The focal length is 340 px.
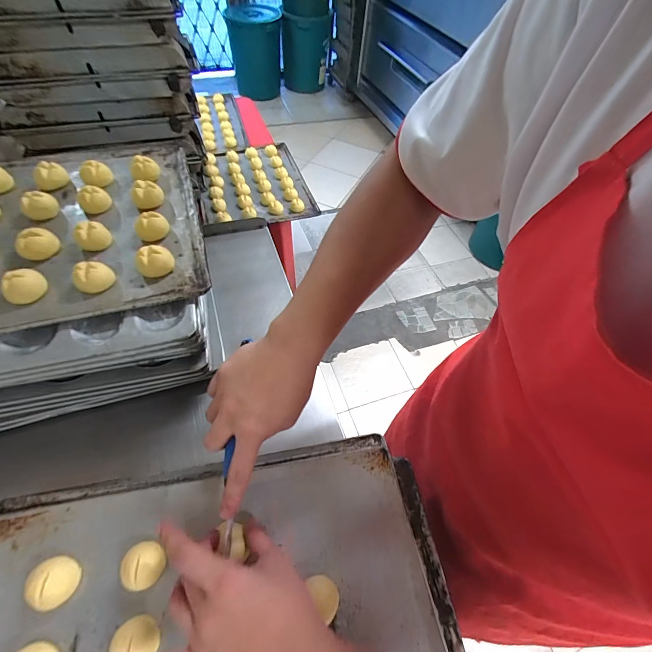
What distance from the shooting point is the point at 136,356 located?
0.38 meters

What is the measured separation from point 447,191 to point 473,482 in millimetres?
275

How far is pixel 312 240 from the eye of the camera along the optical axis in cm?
206.6

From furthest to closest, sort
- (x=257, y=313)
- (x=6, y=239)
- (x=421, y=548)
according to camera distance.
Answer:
(x=257, y=313)
(x=6, y=239)
(x=421, y=548)

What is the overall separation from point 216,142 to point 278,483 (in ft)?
4.36

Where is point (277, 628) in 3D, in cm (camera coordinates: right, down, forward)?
(-3.6, 22.5, 25.7)

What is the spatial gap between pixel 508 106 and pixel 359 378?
1.32m

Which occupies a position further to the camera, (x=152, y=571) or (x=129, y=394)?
(x=129, y=394)

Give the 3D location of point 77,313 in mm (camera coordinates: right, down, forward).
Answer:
(-276, -14, 384)

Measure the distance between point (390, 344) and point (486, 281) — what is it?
2.527 ft

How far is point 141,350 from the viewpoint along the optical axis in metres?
0.38

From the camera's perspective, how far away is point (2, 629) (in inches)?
12.64

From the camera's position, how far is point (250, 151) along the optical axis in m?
1.22

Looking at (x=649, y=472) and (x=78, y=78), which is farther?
(x=78, y=78)

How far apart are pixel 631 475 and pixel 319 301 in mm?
239

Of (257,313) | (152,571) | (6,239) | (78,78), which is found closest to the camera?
(152,571)

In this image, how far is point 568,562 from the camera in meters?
0.28

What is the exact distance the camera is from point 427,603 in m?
0.35

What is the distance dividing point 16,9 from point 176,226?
606mm

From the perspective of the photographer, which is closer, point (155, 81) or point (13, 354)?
point (13, 354)

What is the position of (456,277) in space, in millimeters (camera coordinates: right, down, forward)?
(780, -287, 2056)

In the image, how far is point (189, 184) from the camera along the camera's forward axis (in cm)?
52.8

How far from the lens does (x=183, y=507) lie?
1.275ft
